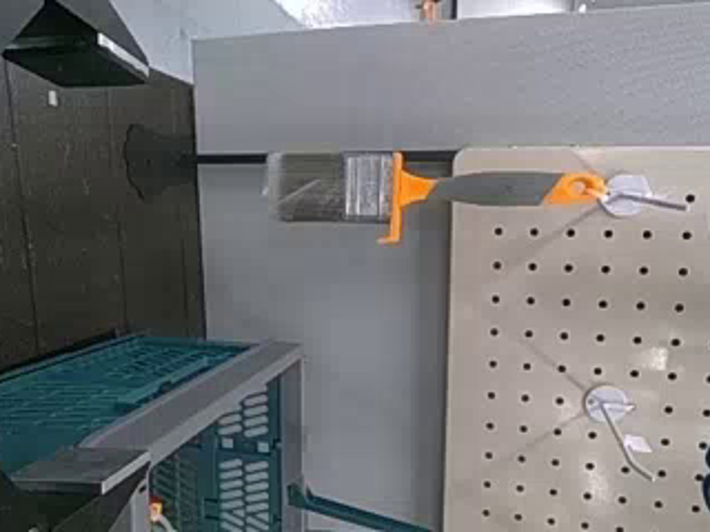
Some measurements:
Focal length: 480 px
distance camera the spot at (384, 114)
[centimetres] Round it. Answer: About 44 centimetres
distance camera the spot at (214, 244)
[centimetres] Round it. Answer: About 51 centimetres
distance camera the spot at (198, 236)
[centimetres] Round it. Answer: About 51 centimetres
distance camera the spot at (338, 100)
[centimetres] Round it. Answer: About 45 centimetres
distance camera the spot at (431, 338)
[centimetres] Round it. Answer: About 45 centimetres
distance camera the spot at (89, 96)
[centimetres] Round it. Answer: About 38 centimetres
